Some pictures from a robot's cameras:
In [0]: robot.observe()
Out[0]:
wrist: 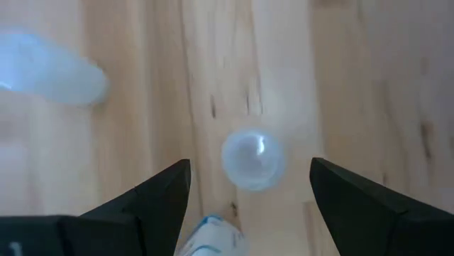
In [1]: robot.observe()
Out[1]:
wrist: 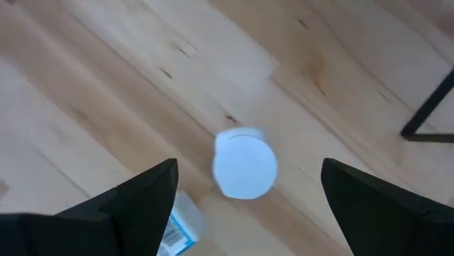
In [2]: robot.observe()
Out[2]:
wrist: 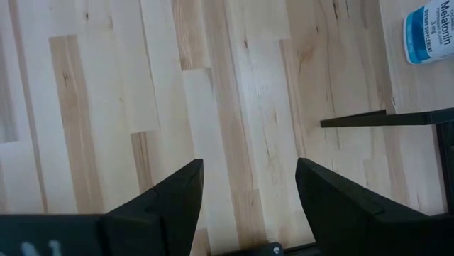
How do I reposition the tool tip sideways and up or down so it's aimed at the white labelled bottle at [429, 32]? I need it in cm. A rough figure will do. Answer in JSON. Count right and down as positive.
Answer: {"right_cm": 16, "down_cm": -6}
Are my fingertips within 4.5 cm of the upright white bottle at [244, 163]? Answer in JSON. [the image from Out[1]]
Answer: {"result": true}
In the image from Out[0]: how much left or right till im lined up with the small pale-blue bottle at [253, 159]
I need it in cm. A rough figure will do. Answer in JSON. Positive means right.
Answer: {"right_cm": 1}
